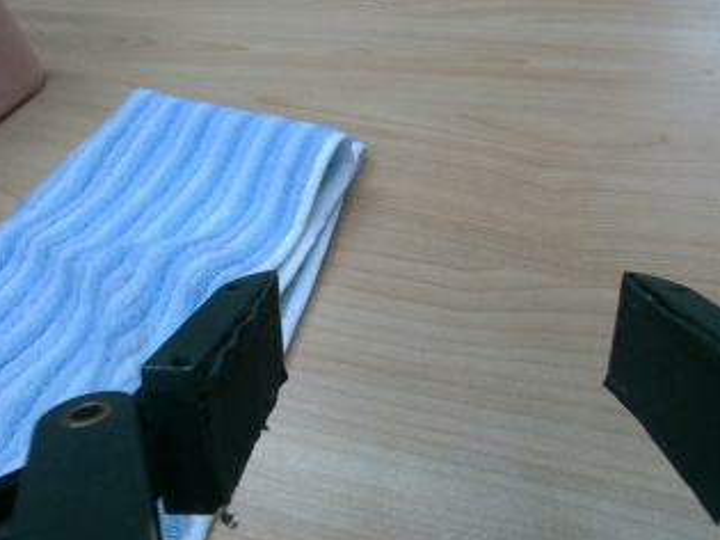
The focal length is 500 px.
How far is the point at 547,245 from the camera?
7.44 inches

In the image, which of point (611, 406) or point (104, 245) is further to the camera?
point (104, 245)

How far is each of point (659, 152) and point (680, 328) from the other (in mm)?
174

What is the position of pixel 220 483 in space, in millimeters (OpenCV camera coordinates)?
(-20, 30, 72)

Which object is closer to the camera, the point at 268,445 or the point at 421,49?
the point at 268,445

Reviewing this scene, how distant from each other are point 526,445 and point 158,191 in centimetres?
17.3

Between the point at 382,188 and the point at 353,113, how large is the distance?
6.2cm

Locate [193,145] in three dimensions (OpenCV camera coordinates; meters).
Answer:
(-0.072, -0.054, 0.223)

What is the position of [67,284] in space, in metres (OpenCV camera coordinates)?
(-0.104, 0.005, 0.187)

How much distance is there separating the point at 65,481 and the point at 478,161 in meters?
0.204

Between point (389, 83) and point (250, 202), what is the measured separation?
0.120 metres

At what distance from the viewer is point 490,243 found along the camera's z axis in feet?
0.636

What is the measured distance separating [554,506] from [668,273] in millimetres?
96

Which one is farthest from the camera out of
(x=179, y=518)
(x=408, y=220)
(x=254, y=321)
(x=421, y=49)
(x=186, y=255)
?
(x=421, y=49)

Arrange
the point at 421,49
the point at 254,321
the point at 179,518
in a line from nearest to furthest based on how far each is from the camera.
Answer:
the point at 254,321
the point at 179,518
the point at 421,49

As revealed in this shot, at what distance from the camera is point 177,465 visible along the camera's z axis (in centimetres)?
7.1

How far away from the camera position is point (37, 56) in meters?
0.357

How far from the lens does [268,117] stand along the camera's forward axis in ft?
0.721

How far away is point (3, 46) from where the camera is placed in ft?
0.974

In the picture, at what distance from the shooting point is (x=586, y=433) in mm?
143

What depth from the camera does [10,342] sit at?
0.177 meters

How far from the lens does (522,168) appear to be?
21.9 cm

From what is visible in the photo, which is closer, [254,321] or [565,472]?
[254,321]
